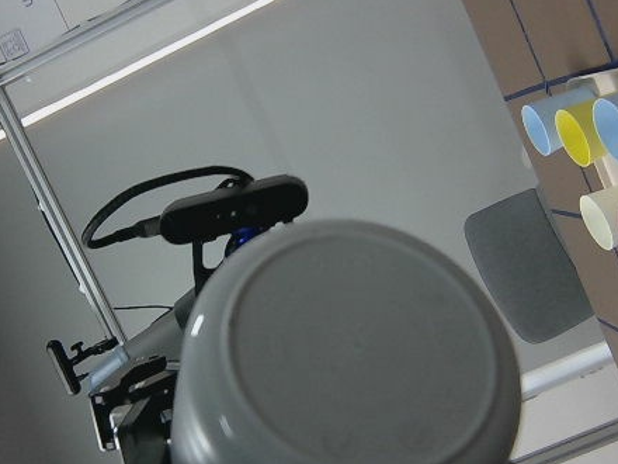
The spot at pixel column 422, row 159 and the spot at pixel column 353, row 350: distance in m?
Answer: It's about 2.47 m.
Looking at this photo, what's the depth of the spot at pixel column 506, row 287 in m?
Answer: 2.00 m or so.
How far into the scene is the spot at pixel column 327, row 61, counting from the camera in m?
Answer: Approximately 2.49 m.
